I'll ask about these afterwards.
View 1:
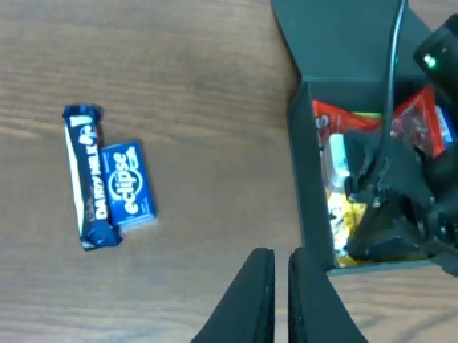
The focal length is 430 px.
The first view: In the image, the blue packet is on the left.
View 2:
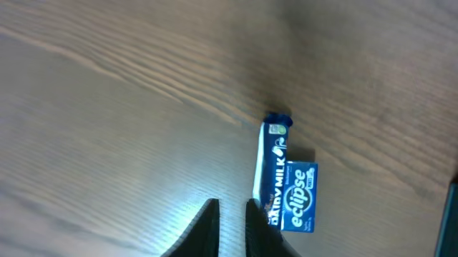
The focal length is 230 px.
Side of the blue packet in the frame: right.
